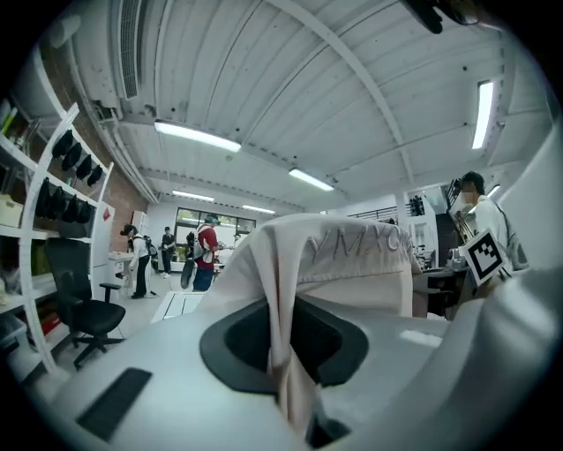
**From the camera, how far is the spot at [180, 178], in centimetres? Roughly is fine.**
around 315 centimetres

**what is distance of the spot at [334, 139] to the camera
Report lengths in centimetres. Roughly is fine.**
around 195 centimetres

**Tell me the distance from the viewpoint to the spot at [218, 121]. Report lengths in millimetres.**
around 1631 millimetres

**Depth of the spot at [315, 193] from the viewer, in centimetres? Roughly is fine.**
around 429 centimetres

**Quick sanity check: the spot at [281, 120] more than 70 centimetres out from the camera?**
yes

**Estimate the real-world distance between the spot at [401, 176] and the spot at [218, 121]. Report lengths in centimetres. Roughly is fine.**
around 416 centimetres

